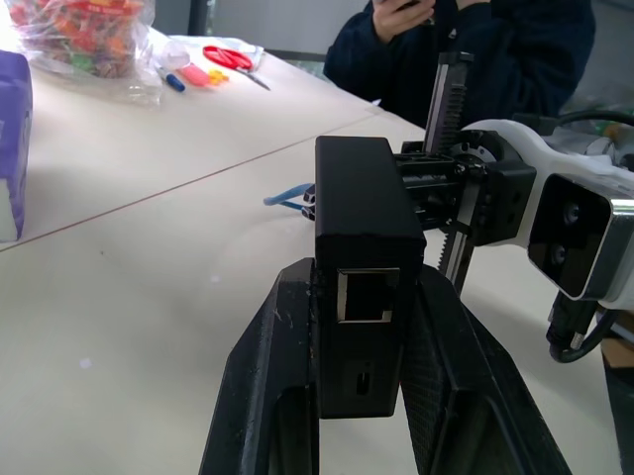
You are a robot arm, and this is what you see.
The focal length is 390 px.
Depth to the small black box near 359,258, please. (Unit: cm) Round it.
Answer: 7
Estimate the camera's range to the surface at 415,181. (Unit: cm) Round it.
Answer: 17
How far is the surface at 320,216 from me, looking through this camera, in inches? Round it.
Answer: 3
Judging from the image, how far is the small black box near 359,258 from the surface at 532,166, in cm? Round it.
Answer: 14
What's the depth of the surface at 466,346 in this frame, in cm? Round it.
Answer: 7
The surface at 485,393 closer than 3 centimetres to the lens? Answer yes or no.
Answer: no
